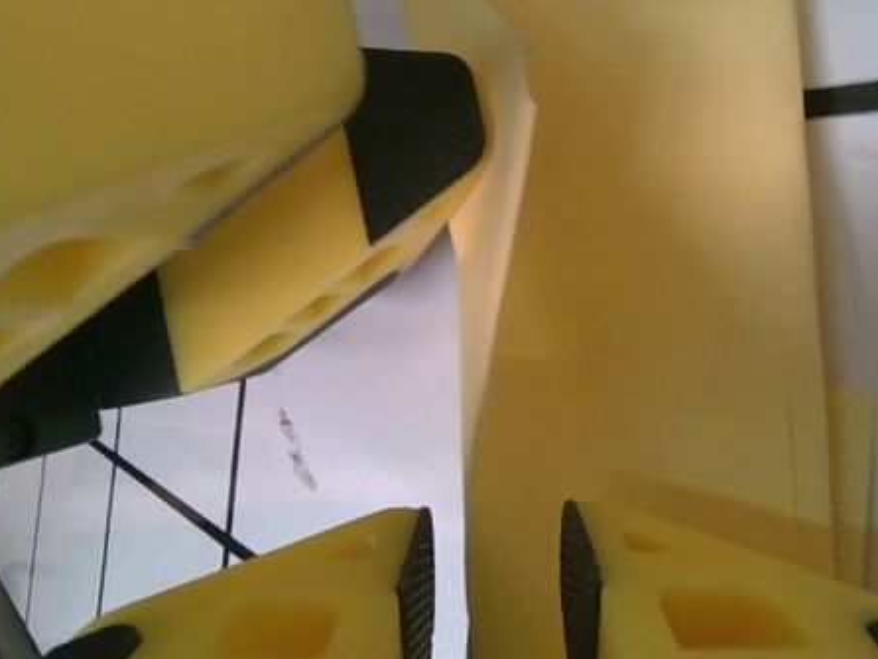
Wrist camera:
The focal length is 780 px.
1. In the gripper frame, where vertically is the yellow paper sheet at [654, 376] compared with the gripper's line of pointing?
up: 0.9 cm
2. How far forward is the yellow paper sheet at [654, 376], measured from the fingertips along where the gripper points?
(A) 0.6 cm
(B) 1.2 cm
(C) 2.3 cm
(C)
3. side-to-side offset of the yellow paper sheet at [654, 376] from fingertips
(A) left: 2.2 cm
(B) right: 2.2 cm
(B)
